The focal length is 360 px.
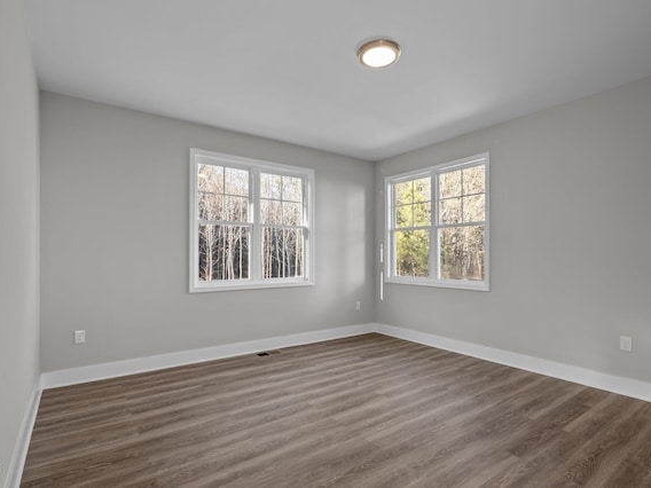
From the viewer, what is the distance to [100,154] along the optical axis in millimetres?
3557

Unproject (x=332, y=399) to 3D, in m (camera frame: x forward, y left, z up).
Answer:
(3.04, -0.06, -1.31)

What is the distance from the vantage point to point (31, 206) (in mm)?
2678

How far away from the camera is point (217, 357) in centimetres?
417

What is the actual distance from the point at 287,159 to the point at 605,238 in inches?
143

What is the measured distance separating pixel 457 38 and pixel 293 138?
8.23 ft

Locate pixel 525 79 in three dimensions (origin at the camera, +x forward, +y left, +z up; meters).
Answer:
(3.10, -1.73, 1.42)

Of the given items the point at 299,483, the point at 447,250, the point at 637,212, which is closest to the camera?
the point at 299,483

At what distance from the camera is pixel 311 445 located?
230 cm

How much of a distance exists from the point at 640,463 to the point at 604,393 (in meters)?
1.21

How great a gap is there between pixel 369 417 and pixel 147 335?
2.47 metres

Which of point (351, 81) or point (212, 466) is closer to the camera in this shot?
point (212, 466)

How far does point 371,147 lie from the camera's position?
504 cm

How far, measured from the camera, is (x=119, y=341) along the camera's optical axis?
3620 millimetres

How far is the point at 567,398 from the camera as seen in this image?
3.06 metres

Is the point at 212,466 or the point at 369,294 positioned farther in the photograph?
the point at 369,294

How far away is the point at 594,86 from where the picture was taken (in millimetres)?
3240

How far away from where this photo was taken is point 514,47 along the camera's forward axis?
8.64 feet

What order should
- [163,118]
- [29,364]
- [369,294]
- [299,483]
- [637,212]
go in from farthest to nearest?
[369,294], [163,118], [637,212], [29,364], [299,483]

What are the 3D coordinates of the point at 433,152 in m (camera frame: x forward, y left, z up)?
(4.87, -1.46, 1.23)

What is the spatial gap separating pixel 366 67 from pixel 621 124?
93.5 inches

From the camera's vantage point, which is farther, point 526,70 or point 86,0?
point 526,70

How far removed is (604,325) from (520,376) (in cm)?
89
